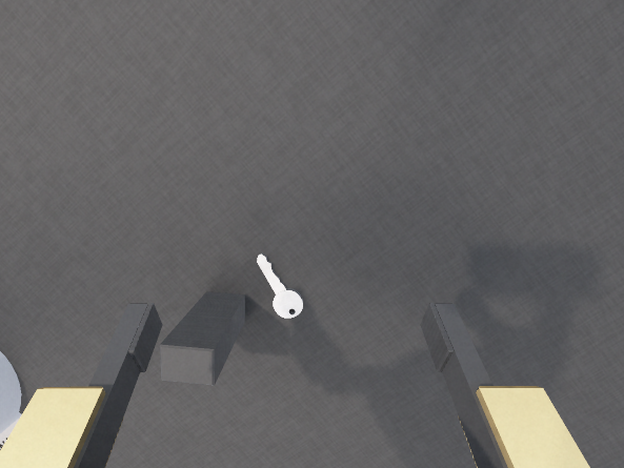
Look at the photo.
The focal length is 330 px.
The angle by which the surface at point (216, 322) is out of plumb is 0 deg.
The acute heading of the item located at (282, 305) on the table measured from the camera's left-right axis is 53 deg.
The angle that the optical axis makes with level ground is 78 deg.
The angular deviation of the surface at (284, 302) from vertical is 90 deg.
